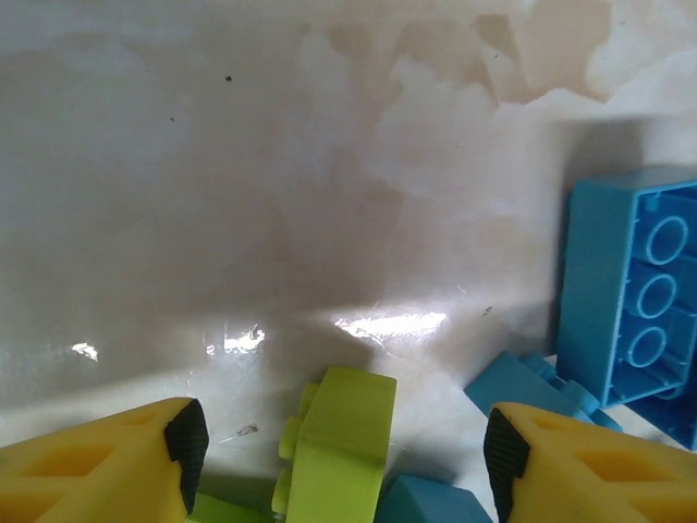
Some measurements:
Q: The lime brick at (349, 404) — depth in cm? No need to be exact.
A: It's 10 centimeters away.
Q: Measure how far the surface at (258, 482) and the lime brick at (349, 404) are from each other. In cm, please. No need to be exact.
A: Somewhere around 5 centimeters.
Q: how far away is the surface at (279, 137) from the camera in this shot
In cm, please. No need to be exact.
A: Looks like 10 centimeters.
